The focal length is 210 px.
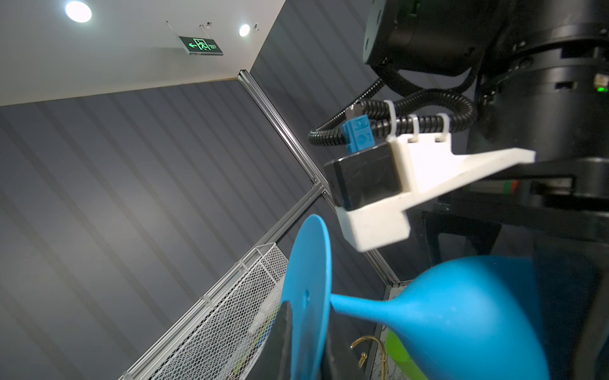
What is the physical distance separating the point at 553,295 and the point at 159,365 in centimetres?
48.4

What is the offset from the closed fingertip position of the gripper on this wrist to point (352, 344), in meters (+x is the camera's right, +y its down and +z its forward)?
(0.140, 0.366, 0.524)

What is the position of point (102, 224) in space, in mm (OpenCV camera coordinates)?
(-372, 59, 392)

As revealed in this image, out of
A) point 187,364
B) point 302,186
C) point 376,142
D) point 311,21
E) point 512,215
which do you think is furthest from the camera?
point 302,186

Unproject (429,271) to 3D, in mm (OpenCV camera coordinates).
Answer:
(72, 44, 123)

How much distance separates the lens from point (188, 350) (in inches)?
13.52

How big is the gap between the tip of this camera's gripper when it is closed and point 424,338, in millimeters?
60

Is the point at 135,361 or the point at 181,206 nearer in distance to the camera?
the point at 135,361

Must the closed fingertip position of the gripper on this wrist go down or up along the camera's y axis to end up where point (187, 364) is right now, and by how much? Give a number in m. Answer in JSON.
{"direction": "down", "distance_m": 0.203}

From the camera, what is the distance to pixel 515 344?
94 mm

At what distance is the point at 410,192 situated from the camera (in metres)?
0.101

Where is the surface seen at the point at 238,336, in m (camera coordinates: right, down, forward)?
(-0.121, 0.251, 0.391)

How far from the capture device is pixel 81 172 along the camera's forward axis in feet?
1.320

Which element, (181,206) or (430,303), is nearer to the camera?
(430,303)

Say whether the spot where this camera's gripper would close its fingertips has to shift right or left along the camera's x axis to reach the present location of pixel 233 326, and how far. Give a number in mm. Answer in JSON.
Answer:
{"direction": "left", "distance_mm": 130}

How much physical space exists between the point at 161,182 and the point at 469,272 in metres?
0.557

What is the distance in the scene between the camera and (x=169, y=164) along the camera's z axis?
0.510 meters

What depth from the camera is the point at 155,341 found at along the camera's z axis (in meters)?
0.377

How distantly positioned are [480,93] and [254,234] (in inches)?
21.30

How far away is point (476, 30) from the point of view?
115mm

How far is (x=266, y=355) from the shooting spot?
6.4 cm

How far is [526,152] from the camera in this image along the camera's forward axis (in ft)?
0.321

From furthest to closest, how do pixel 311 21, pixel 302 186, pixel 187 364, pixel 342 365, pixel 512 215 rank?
pixel 302 186, pixel 311 21, pixel 187 364, pixel 512 215, pixel 342 365

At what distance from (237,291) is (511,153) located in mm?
410

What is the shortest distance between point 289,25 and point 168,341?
79.4 centimetres

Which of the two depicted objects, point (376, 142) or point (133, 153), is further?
point (133, 153)

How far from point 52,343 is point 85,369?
5.9 cm
